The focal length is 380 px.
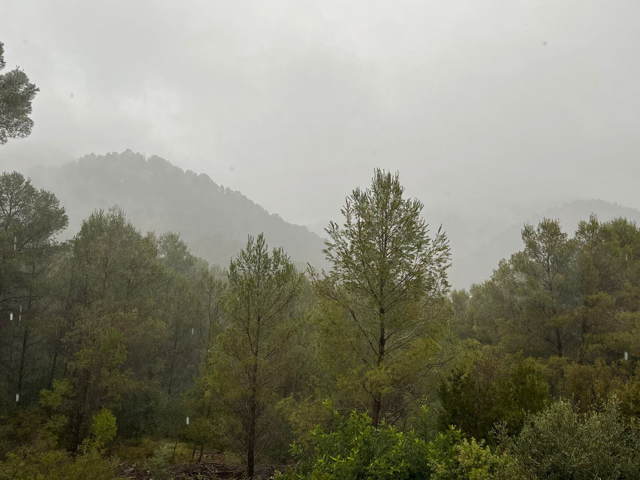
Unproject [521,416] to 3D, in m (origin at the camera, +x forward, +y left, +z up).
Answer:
(10.42, -5.86, -5.12)

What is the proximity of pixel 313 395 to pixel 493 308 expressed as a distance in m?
17.3

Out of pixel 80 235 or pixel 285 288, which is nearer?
pixel 285 288

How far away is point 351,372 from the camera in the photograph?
42.8 ft

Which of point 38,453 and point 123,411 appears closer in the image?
point 38,453

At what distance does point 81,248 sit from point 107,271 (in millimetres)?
2418

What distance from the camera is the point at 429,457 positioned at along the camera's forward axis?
8.34m

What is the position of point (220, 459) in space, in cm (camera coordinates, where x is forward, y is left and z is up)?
(2243, 553, -1267)

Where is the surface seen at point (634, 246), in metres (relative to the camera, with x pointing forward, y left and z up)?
(23.60, -21.15, -0.45)

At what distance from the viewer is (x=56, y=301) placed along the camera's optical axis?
90.3 feet

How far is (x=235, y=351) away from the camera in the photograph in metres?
15.5

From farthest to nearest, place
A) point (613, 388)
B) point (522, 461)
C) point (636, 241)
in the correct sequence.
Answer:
point (636, 241) > point (613, 388) > point (522, 461)

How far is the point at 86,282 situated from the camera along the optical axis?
83.3 feet

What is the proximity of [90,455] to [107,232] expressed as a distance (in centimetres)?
1490

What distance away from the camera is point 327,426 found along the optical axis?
13.8m

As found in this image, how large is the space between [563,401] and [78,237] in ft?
90.8

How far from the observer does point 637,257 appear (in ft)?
77.0

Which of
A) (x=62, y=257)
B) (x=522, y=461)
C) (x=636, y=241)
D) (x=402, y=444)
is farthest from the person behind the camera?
(x=62, y=257)

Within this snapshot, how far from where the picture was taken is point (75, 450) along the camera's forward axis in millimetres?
21733

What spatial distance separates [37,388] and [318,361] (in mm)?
20431

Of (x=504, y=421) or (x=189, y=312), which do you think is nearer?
(x=504, y=421)

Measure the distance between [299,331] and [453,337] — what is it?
35.5 ft

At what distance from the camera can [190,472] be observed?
1833 centimetres
